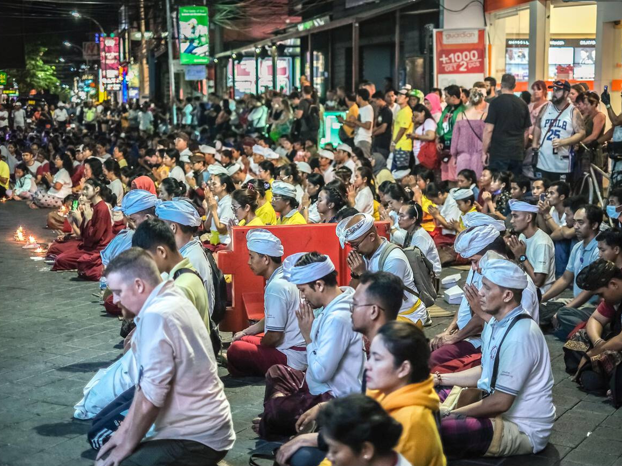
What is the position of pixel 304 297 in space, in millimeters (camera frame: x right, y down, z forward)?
(-43, 449, 6012)

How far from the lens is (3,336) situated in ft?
29.7

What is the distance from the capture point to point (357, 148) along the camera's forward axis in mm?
16258

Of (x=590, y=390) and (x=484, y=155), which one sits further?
(x=484, y=155)

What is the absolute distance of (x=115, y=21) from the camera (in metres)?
65.6

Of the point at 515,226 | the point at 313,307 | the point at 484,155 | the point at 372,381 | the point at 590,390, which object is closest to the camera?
the point at 372,381

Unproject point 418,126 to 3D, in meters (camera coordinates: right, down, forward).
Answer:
(1.94, -1.91, 15.60)

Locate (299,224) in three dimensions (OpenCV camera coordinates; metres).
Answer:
(-0.13, -0.09, 9.41)

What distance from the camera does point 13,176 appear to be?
25.8 metres

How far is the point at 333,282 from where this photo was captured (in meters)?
5.84

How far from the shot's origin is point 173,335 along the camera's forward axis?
181 inches

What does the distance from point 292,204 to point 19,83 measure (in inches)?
2217

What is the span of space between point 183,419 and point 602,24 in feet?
42.6

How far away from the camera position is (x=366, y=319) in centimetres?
509

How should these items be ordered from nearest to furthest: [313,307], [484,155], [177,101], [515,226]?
[313,307]
[515,226]
[484,155]
[177,101]

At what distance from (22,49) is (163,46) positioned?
7646 mm

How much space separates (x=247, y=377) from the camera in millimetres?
7517

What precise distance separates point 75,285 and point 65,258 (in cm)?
104

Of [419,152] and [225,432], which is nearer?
[225,432]

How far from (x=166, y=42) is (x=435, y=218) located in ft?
104

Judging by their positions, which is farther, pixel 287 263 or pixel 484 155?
pixel 484 155

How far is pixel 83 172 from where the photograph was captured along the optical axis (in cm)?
2013

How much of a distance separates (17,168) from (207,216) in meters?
11.6
